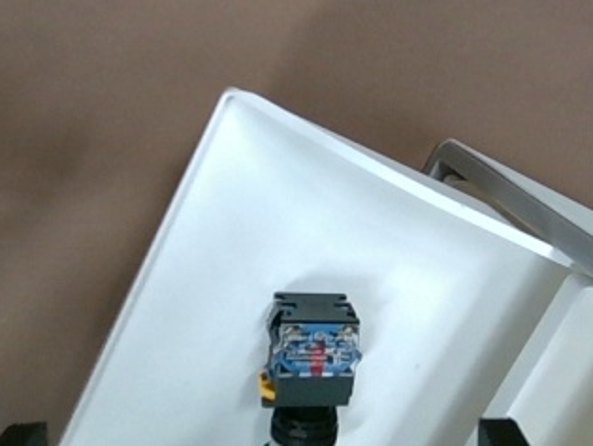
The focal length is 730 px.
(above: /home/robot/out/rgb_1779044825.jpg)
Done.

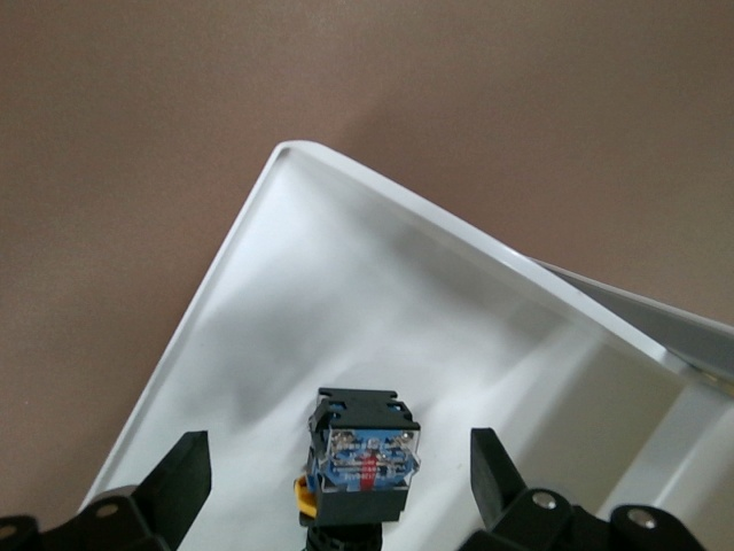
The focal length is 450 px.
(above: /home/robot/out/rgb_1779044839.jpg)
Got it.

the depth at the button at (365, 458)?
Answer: 0.154 m
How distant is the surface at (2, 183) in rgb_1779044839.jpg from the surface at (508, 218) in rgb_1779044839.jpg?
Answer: 0.253 m
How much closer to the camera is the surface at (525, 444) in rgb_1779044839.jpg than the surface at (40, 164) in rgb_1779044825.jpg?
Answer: 0.181 m
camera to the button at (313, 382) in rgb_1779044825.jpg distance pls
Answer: 0.306 m
